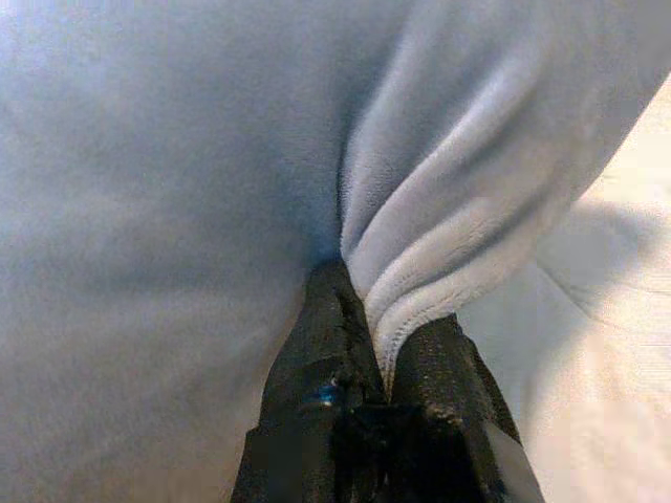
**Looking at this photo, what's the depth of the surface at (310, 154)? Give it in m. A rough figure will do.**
0.08 metres or so.

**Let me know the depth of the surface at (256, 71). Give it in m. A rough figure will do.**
Looks like 0.08 metres.

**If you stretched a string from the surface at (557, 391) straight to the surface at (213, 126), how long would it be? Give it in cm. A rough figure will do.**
It's about 22 centimetres.

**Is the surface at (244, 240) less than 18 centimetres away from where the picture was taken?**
Yes

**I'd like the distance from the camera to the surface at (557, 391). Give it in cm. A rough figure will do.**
I'd say 22 centimetres.

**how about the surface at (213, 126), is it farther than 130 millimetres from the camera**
No

